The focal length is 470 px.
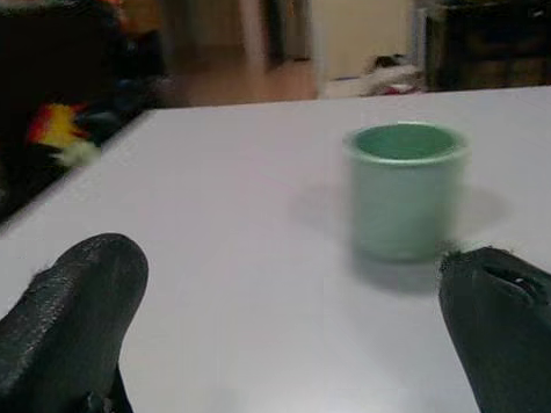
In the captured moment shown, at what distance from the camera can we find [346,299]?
0.306m

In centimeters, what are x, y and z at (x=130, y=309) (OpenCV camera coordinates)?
(-3.0, 2.1, 9.5)

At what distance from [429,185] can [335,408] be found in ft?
0.491

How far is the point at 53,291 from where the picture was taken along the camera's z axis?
0.230ft

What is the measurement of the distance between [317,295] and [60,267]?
0.812 feet

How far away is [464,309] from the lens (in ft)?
0.306

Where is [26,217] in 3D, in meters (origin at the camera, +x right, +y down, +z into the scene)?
(-0.256, 0.011, 0.474)

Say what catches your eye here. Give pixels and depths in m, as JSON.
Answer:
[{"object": "green cup", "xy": [406, 190], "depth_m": 0.305}]

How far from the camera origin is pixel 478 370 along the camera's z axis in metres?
0.089

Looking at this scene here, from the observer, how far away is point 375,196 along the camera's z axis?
1.038 ft

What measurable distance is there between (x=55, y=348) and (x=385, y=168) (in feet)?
0.868

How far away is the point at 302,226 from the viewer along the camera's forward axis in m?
0.392

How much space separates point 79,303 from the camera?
0.070 m

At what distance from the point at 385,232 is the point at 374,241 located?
0.045ft

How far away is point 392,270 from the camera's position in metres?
0.327
